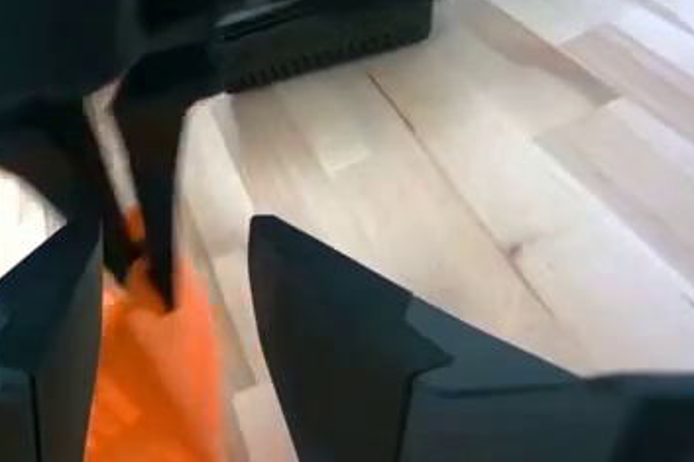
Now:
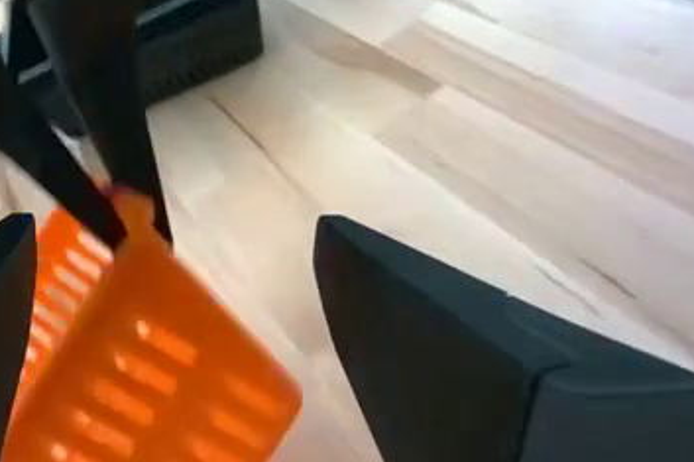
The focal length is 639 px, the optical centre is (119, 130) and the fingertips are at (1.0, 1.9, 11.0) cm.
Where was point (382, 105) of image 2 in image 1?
[548, 107]
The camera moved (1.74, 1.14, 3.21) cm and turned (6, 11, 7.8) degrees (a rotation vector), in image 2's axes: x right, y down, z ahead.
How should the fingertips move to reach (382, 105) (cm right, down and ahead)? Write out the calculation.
Same point in image 1: (548, 107)
Lens distortion: small
Corrected for the turn = (548, 107) rotated by (-6, -11, -7.8) degrees = (386, 129)
Disparity in y = 129 − 105 = 24 px
Pixels from centre = 129 − 130 = -1 px
Depth = (focal length × move down − pixels from centre × move ahead) ÷ disparity = (639 × 1.14 − (-1) × 3.21) ÷ 24 = (728.46 − (-3.21)) ÷ 24 = 731.67 ÷ 24 = 30.5 cm
Right of the camera = (x − centre x) × depth ÷ focal length = (382 − 119) × 30.5 ÷ 639 = 12.6 cm
Down from the camera = (y − centre y) × depth ÷ focal length = (105 − 130) × 30.5 ÷ 639 = -1.2 cm
From the fingertips = (right, down, depth) − fingertips = (12.6, -1.2, 30.5) − (1.0, 1.9, 11.0) = (11.6, -3.1, 19.5) cm
Between the fingers? no
